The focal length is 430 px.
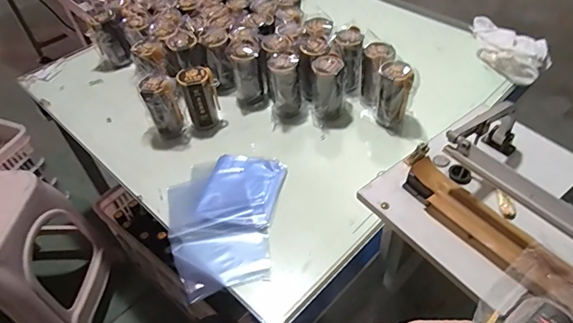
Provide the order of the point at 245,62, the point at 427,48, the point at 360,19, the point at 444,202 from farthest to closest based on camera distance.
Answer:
the point at 360,19 → the point at 427,48 → the point at 245,62 → the point at 444,202

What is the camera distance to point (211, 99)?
3.191 ft

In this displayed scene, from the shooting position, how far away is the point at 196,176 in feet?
2.886

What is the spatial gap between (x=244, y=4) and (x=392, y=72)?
0.457 m

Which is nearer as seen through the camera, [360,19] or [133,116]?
[133,116]

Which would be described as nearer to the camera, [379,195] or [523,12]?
[379,195]

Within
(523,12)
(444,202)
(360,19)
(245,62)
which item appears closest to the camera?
(444,202)

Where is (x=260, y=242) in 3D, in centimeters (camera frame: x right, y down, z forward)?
(-4.5, 14.1, 74.1)

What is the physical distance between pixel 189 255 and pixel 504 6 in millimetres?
1330

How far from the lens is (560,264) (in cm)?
49.4

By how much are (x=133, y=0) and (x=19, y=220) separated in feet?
2.027

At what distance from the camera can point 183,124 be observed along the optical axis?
973mm

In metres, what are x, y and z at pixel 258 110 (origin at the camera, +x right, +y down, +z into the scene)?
(-0.067, -0.123, 1.023)

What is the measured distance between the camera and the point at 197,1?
1.110 metres

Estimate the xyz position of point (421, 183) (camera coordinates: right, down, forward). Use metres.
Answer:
(0.195, 0.032, 0.609)

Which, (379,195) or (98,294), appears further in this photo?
(98,294)

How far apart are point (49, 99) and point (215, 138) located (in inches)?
18.70

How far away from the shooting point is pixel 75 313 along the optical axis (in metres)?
1.166

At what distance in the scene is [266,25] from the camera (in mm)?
1017

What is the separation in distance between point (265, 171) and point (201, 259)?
0.706 ft

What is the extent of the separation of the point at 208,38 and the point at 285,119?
0.263 m

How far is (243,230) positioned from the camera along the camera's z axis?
2.555ft

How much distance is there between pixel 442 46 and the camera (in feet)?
3.652
